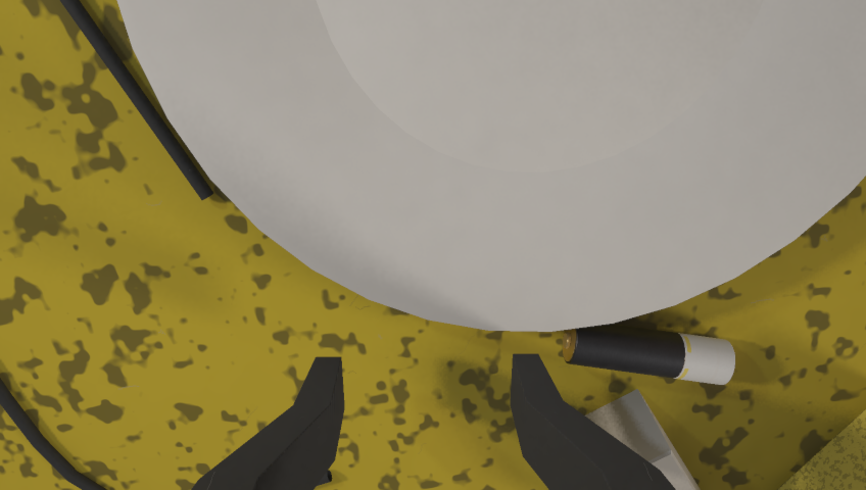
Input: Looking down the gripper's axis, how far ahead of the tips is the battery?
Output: 0.7 centimetres
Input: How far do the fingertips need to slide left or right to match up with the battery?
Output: right by 6.7 centimetres
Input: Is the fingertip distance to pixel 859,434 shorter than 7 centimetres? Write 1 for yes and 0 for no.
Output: 0
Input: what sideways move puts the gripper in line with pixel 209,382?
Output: left by 7.2 centimetres
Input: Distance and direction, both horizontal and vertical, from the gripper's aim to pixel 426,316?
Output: left by 0.0 centimetres, then up by 1.8 centimetres
